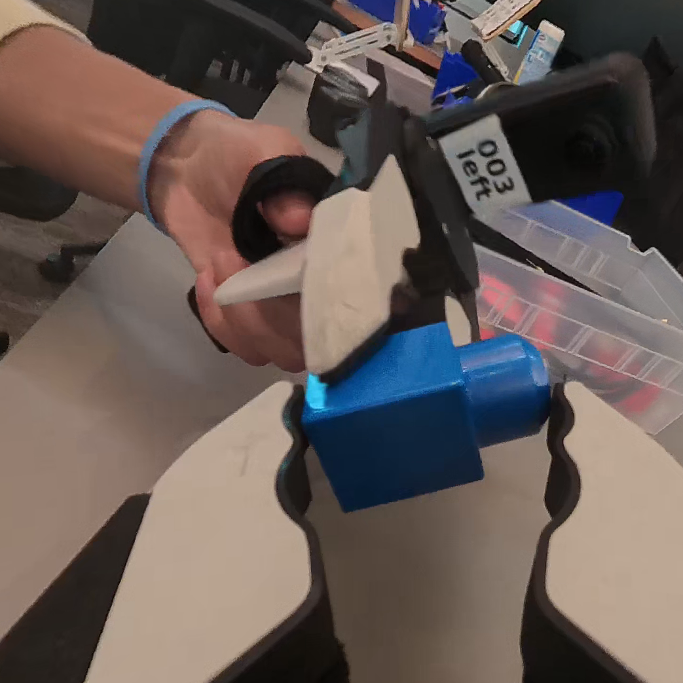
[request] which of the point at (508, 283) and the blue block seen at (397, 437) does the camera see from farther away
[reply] the point at (508, 283)
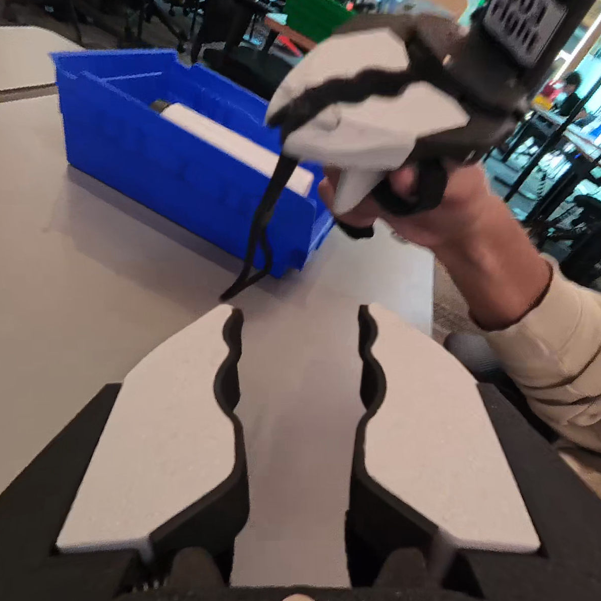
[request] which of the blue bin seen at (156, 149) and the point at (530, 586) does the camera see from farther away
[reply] the blue bin seen at (156, 149)
